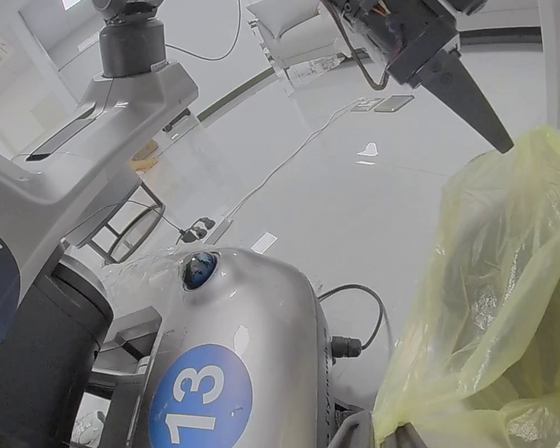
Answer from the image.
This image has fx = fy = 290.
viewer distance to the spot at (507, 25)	0.92 metres
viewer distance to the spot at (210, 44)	3.24 metres
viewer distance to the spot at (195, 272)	0.30 metres
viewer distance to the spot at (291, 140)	1.32 metres
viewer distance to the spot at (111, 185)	1.38 metres
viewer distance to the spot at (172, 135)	3.76 metres
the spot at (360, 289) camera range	0.51 metres
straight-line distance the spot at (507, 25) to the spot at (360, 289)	1.38 metres
